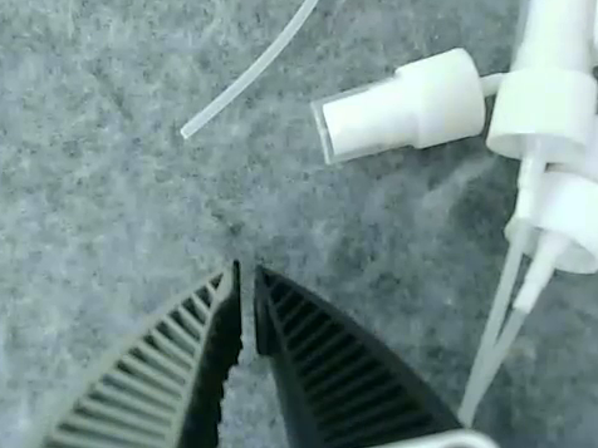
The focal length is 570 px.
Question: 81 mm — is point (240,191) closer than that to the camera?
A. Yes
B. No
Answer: B. No

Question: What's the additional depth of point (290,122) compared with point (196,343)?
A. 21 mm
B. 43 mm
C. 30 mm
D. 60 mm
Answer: D. 60 mm

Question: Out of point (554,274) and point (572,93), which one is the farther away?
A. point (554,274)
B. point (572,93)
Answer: A. point (554,274)

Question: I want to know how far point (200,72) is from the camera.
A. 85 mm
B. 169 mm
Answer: B. 169 mm

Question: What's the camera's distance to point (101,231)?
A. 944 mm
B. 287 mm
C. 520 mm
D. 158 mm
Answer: D. 158 mm

